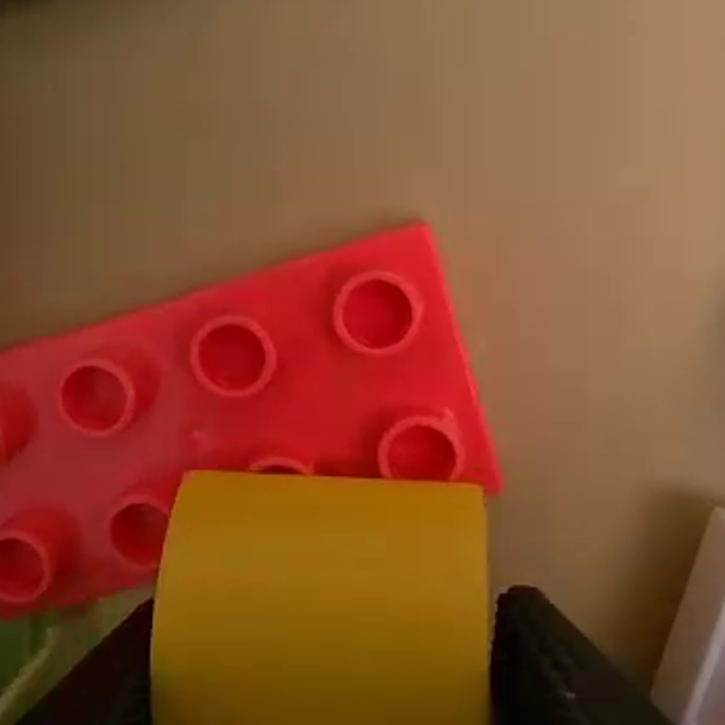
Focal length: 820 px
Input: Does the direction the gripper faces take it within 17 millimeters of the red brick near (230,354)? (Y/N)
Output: N
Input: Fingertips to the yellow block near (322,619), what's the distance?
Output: 2.0 centimeters
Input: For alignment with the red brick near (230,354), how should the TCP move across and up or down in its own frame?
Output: left by 1.2 centimeters, up by 3.2 centimeters
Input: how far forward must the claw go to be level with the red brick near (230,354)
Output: 1.0 centimeters
